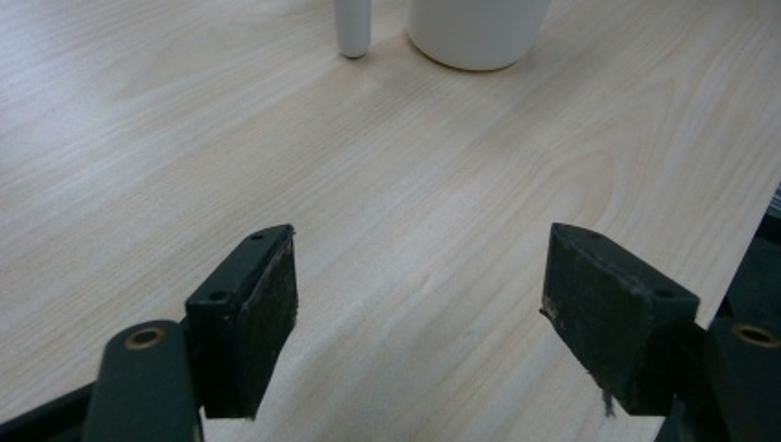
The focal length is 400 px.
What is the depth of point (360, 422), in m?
0.115
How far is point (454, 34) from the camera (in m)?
0.193
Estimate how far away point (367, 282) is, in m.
0.140
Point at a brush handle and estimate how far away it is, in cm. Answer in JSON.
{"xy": [356, 43], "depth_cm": 20.0}
